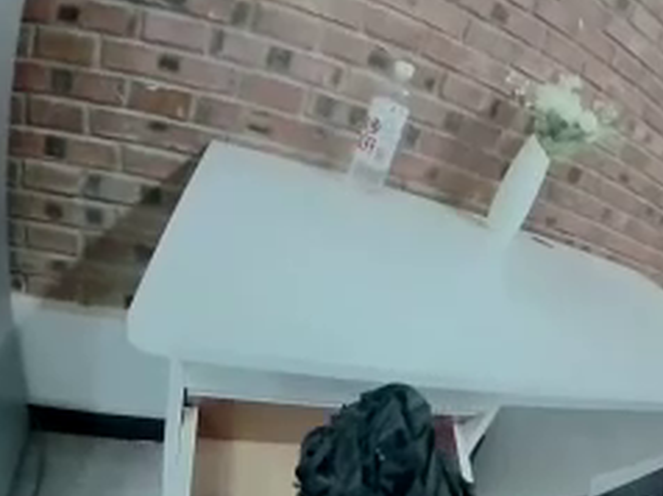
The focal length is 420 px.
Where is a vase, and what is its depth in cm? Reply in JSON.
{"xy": [519, 188], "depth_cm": 75.6}
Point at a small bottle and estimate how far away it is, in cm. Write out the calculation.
Location: (377, 143)
Endpoints: (364, 185), (405, 61)
Size in the image = √((405 − 364)² + (185 − 61)²) = 131 px
Real size ≈ 21.7 cm
Depth = focal length × real size ÷ size in the image = 420 × 21.7 ÷ 131 = 69.6 cm
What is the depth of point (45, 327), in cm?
75.5
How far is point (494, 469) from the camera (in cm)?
105.3
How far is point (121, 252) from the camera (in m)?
0.757
